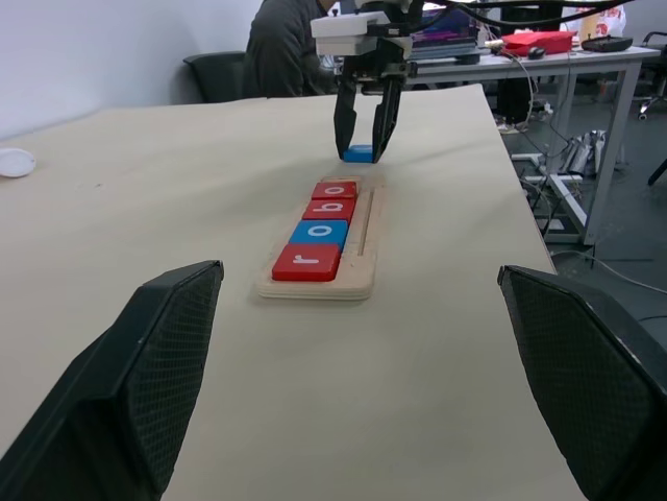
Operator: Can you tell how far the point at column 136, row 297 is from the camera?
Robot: 7.3 centimeters
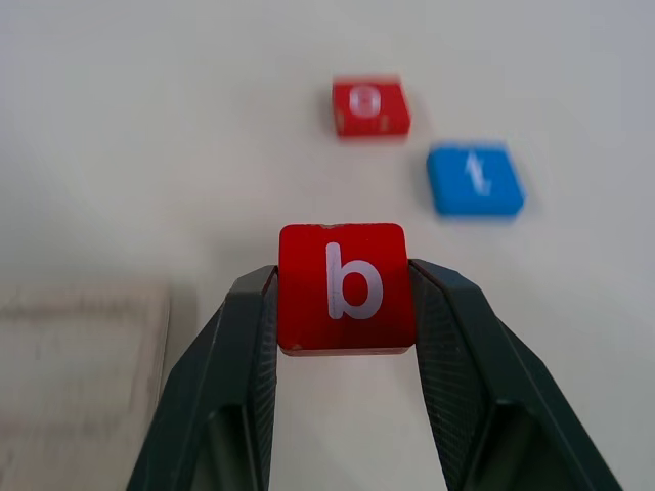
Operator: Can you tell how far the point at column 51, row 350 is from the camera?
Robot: 12.5 centimeters
